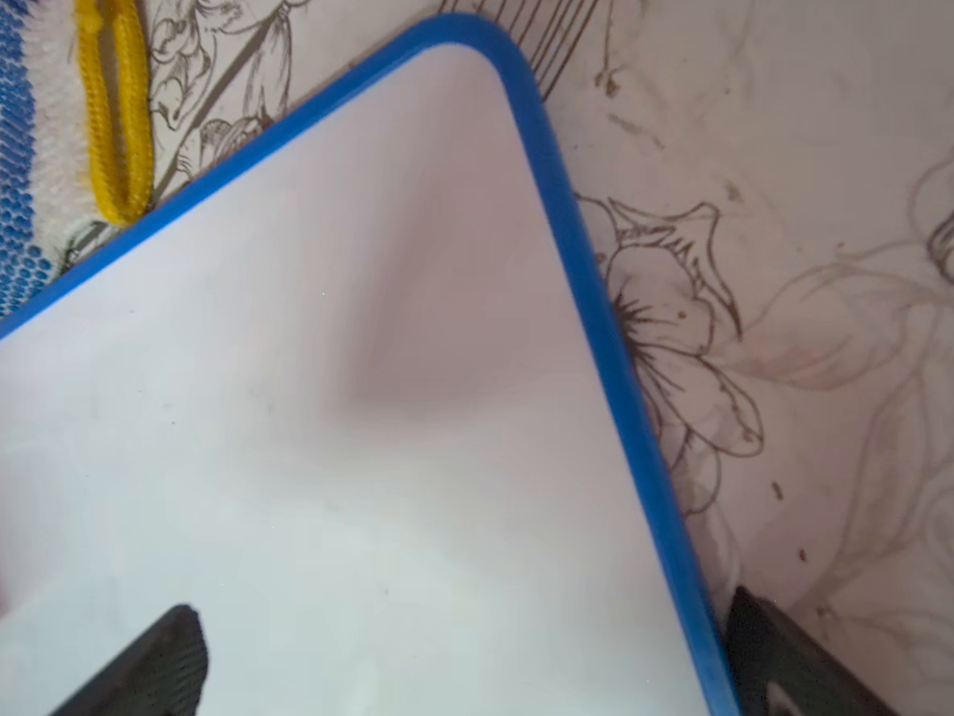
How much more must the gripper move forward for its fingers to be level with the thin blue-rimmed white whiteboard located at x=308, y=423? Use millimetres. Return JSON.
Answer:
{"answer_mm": 51}
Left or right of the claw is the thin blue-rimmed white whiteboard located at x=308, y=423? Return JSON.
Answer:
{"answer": "left"}
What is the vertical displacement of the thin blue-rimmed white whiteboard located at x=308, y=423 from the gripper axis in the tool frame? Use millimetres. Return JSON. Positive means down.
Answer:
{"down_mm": -5}
